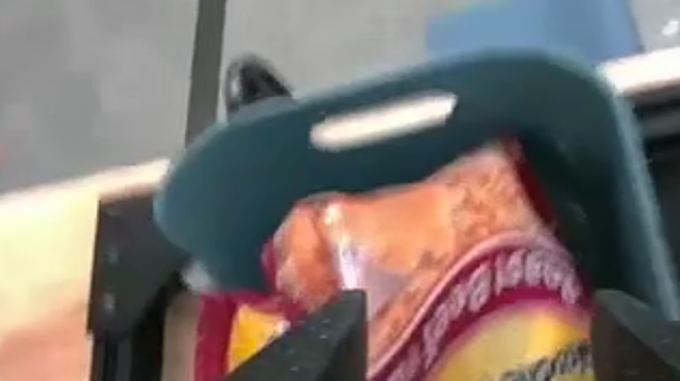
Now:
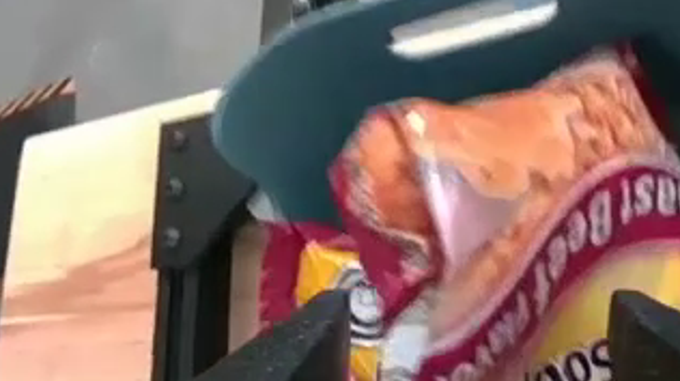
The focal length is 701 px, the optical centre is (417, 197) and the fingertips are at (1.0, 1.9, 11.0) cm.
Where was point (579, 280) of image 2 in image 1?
[461, 337]
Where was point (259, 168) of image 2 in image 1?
[196, 244]
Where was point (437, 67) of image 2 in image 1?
[352, 158]
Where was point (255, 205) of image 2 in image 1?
[188, 274]
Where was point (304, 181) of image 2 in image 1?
[237, 256]
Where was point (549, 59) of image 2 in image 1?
[446, 152]
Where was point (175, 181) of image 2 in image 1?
[112, 250]
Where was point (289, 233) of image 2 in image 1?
[221, 300]
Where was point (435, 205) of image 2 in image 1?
[344, 280]
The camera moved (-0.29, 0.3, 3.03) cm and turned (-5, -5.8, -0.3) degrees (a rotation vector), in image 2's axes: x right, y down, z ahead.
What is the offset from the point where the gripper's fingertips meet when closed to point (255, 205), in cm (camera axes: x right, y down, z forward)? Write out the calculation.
In image 1: (188, 274)
Lens distortion: small, but the shift is too small to rely on once the turn is undone
Depth by eye ≈ 26.0 cm
Right of the camera = (x - centre x) · depth / focal length = (255 - 417) · 26.0 / 701 = -6.0 cm
Down from the camera = (y - centre y) · depth / focal length = (205 - 197) · 26.0 / 701 = 0.3 cm
Offset = (right, down, depth) - fingertips = (-6.0, 0.3, 26.0) - (1.0, 1.9, 11.0) = (-7.0, -1.6, 15.0) cm
Would closing now pinch that exact spot? no
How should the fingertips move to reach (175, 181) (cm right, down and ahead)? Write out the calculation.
In image 1: (112, 250)
Lens distortion: small, but the shift is too small to rely on once the turn is undone
Depth by eye ≈ 27.4 cm
Right of the camera = (x - centre x) · depth / focal length = (175 - 417) · 27.4 / 701 = -9.5 cm
Down from the camera = (y - centre y) · depth / focal length = (181 - 197) · 27.4 / 701 = -0.6 cm
Offset = (right, down, depth) - fingertips = (-9.5, -0.6, 27.4) - (1.0, 1.9, 11.0) = (-10.5, -2.5, 16.4) cm
Would closing now pinch that exact spot? no
